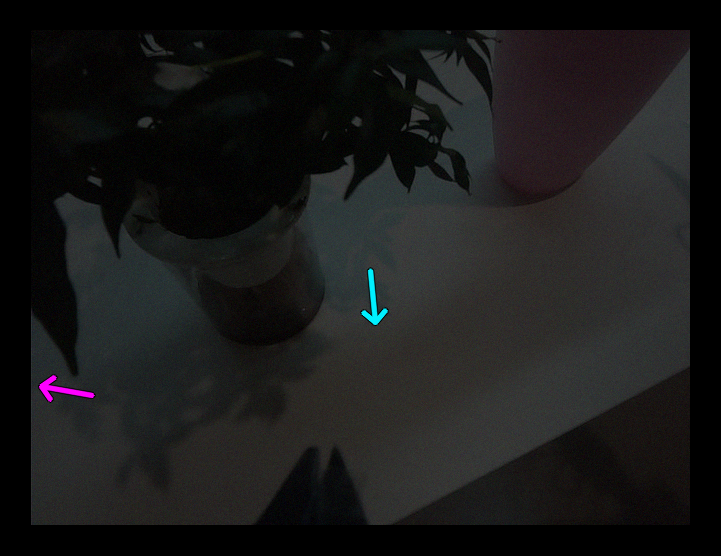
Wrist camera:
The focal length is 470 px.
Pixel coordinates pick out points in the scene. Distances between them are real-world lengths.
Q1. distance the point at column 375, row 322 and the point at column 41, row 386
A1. 263 millimetres

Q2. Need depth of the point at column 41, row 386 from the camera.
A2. 362 millimetres

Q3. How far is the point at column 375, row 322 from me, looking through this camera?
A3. 378 millimetres

